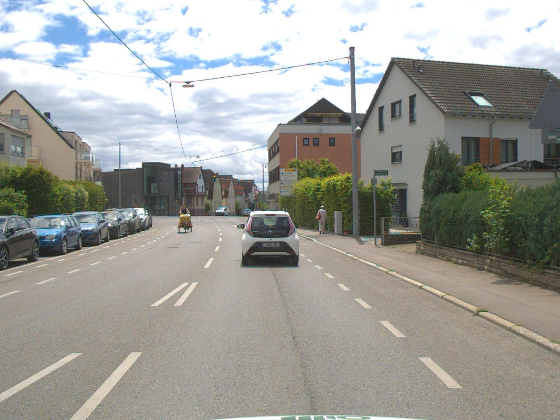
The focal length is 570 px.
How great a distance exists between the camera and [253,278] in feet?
41.5

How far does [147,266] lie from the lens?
51.4ft

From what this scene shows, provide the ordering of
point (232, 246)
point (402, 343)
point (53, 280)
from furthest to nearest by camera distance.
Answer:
point (232, 246) → point (53, 280) → point (402, 343)

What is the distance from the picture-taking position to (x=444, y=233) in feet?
52.7

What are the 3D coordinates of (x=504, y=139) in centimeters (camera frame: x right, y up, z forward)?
(1316, 397, 3280)

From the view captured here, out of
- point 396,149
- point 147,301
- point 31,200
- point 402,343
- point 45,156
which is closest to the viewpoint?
point 402,343

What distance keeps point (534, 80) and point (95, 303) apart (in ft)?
123

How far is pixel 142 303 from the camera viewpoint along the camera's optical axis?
30.8ft

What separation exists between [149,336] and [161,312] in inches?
67.0

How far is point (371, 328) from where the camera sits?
730 cm

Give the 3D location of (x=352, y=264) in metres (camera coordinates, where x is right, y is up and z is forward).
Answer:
(2.06, -1.48, 16.03)

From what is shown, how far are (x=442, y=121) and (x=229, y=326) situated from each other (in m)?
27.6

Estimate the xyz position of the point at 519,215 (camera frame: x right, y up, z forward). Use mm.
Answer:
(4907, -112, 11451)

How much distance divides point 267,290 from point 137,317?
3.23 m

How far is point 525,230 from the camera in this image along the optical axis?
1115cm

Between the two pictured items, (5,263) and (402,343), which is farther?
(5,263)

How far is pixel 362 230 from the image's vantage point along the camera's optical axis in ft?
95.2

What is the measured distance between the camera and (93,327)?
7.39m

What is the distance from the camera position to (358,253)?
19386 mm

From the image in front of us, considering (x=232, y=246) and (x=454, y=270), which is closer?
(x=454, y=270)

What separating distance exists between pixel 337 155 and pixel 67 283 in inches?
2127

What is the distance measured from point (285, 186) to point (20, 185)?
71.7 ft

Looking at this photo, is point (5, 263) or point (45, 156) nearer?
point (5, 263)
